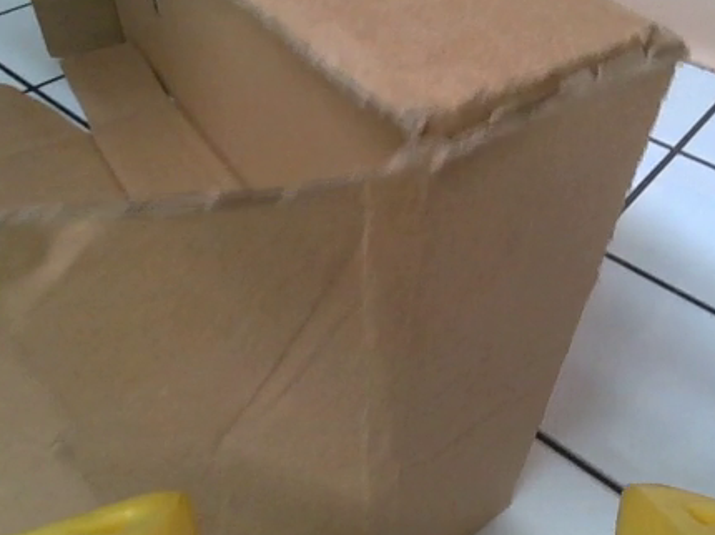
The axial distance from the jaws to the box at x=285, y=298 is 1 cm.
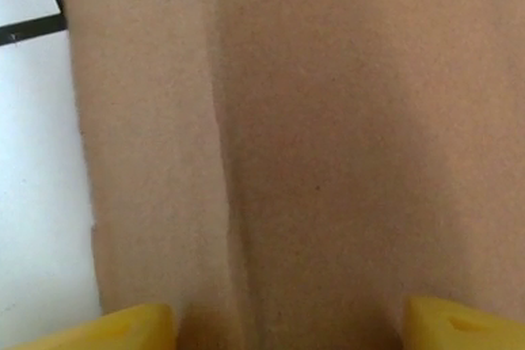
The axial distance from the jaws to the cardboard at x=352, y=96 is 3 cm.
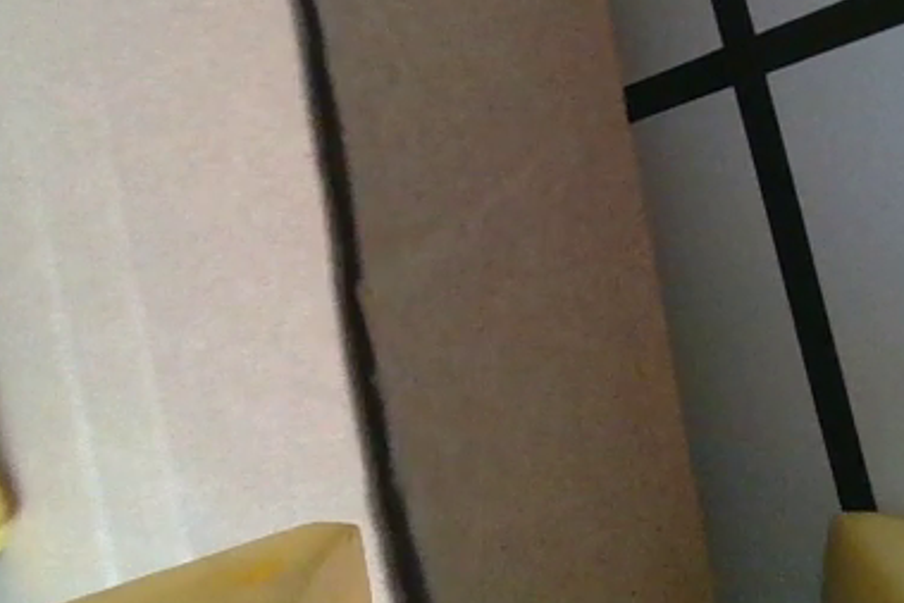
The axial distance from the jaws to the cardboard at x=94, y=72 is 13 cm.
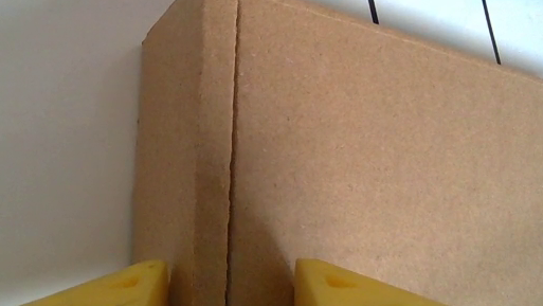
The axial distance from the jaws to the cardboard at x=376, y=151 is 3 cm.
